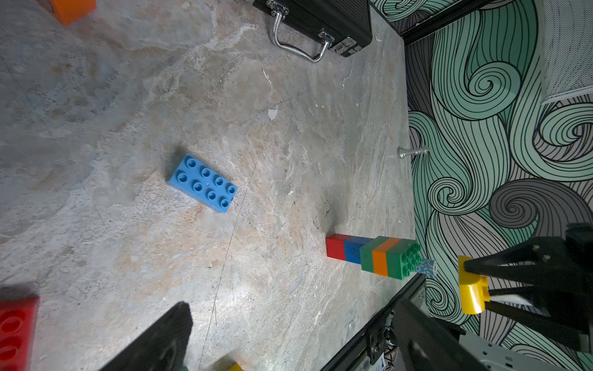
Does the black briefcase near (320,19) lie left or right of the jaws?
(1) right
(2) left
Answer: (1) right
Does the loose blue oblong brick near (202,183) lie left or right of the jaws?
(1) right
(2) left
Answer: (2) left
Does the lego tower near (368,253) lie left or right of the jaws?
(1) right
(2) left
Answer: (1) right
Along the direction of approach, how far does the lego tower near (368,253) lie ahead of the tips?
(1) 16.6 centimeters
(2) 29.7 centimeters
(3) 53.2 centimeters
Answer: (1) 16.6 centimeters
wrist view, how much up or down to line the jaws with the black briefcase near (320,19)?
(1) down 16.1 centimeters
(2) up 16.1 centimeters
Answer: (2) up 16.1 centimeters
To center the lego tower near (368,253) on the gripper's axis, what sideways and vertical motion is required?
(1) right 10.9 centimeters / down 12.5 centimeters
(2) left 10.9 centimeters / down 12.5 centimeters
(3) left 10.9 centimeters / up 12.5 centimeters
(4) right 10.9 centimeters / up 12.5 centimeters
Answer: (1) right 10.9 centimeters / down 12.5 centimeters
